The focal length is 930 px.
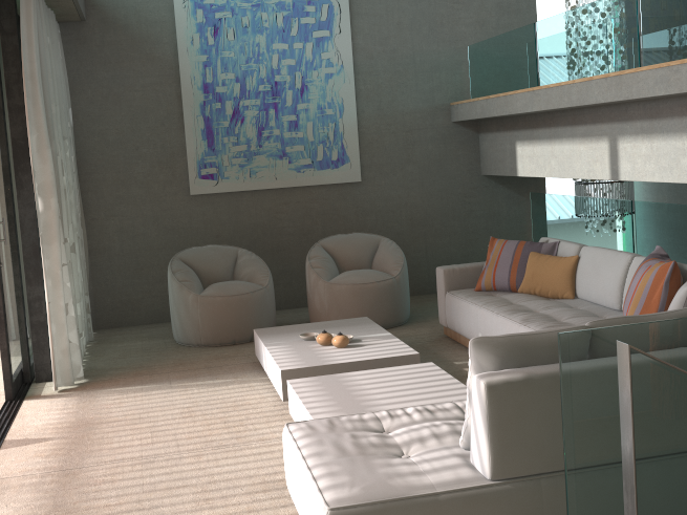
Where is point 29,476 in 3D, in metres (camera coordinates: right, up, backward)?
(-1.64, -1.14, -4.89)

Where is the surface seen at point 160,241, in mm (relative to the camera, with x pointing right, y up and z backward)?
(-1783, 156, -9075)

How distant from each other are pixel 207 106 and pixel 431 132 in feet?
7.58

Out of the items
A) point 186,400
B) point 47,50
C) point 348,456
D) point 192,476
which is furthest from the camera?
point 47,50

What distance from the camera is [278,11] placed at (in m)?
9.05

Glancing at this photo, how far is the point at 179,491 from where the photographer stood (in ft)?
14.8

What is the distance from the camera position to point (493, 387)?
3.28 meters

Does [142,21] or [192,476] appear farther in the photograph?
[142,21]

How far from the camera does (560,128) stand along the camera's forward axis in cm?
776

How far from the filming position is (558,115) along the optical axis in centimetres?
778

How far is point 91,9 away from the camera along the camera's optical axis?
8.72 metres

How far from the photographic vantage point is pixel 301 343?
6513 mm

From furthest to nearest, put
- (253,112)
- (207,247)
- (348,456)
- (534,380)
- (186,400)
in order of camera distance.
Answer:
(253,112)
(207,247)
(186,400)
(348,456)
(534,380)

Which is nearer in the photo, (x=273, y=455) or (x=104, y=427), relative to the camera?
(x=273, y=455)

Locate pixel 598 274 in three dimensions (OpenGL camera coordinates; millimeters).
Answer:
(1749, -114, -6353)

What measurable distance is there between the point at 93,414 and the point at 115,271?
3.20 metres

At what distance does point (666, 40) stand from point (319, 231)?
4.32m

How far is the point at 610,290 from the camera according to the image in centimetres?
615

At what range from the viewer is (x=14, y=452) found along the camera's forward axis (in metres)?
5.33

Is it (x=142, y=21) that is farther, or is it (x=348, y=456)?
(x=142, y=21)

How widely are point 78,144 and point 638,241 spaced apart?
5192 mm

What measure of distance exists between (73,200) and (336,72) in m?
2.91

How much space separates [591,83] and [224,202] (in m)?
3.99
